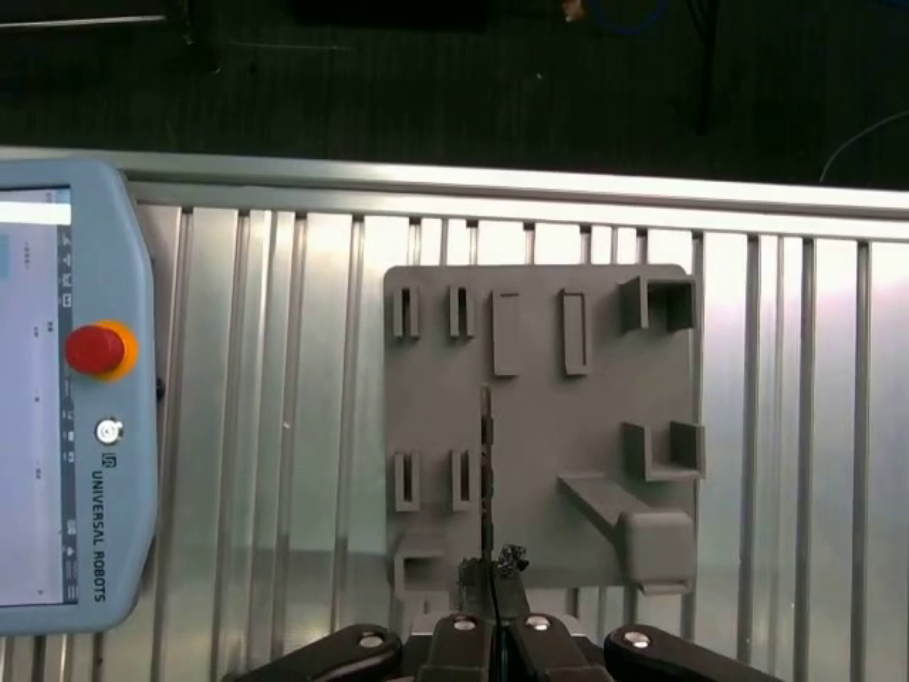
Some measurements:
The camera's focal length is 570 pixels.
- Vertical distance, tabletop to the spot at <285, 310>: 0.0 centimeters
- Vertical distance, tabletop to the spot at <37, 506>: 3.1 centimeters
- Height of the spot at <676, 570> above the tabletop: 14.5 centimeters
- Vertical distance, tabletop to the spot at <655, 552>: 14.5 centimeters
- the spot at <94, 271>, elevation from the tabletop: 3.8 centimeters
